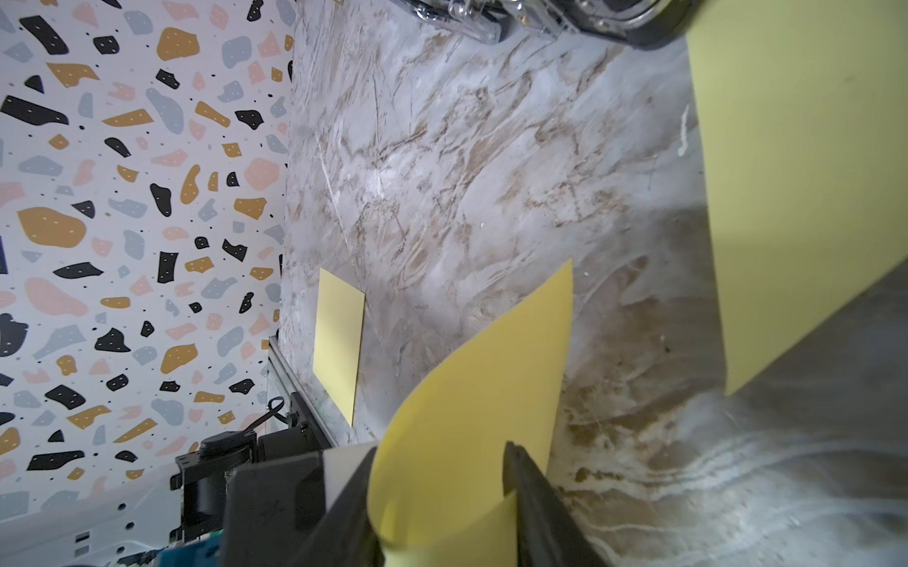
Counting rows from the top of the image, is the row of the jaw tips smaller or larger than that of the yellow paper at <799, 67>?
Larger.
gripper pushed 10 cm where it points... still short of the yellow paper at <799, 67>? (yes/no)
No.
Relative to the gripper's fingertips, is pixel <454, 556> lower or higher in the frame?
Lower.
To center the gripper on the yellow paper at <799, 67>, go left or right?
Right.
